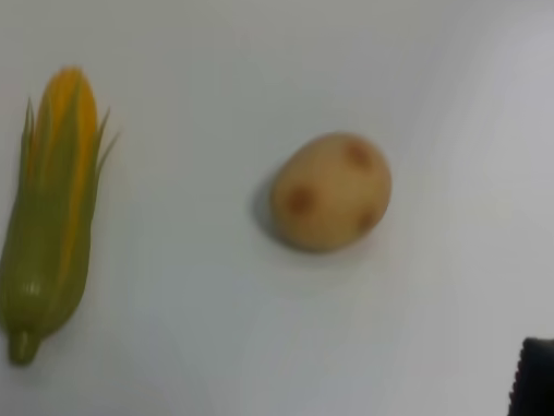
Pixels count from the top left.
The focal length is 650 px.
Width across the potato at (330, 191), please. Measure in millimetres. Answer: Roughly 74 mm.
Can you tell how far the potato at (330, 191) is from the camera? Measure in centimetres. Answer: Roughly 37.4 cm.
